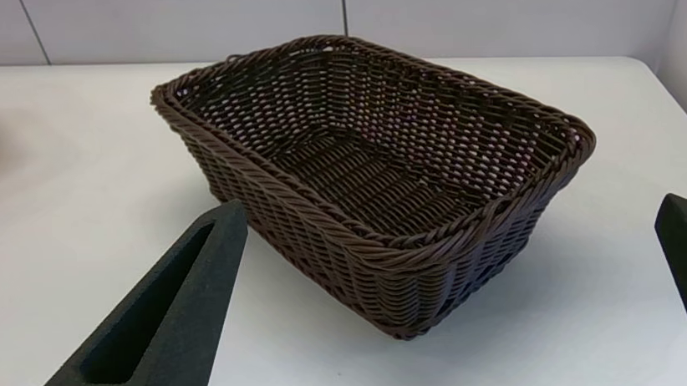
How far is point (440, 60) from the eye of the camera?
0.78m

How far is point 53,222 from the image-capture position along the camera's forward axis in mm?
523

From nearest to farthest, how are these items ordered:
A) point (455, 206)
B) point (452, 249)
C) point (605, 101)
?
point (452, 249), point (455, 206), point (605, 101)

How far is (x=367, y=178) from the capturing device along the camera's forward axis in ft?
1.77

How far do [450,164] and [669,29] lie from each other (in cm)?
45.8

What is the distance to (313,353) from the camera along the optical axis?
0.38m

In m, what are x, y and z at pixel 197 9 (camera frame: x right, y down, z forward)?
(-0.203, -0.255, 0.770)

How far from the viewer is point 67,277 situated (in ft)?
1.51

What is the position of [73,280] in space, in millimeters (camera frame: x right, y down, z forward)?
(-235, 75, 457)

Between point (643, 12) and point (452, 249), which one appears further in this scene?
point (643, 12)

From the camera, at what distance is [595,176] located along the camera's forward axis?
0.55 meters

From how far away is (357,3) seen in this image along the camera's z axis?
29.57 inches

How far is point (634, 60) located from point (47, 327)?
80.6 centimetres

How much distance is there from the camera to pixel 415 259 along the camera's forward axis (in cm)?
31.2

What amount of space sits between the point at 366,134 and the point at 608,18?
410 millimetres

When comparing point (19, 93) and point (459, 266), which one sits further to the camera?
point (19, 93)

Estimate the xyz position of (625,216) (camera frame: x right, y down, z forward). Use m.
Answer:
(0.268, 0.021, 0.499)

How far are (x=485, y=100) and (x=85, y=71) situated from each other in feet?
2.07

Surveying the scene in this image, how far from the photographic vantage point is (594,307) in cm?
40.9

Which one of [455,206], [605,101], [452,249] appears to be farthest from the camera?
[605,101]

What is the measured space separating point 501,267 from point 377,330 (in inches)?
4.56

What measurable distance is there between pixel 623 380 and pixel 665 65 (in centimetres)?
56.0

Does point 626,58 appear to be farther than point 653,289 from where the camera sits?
Yes
